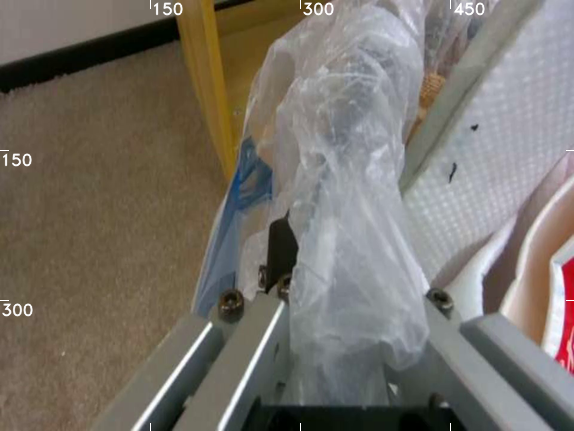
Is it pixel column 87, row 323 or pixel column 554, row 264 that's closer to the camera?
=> pixel column 554, row 264
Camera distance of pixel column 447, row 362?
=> 70mm
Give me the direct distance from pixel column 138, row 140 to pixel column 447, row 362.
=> 666mm
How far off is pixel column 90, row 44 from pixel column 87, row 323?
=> 543mm
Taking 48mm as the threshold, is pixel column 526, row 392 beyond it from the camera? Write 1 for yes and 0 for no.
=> 1
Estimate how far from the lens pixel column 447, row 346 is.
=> 74mm
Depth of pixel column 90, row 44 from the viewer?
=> 709mm
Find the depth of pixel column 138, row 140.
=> 617mm
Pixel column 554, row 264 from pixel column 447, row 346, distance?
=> 92mm
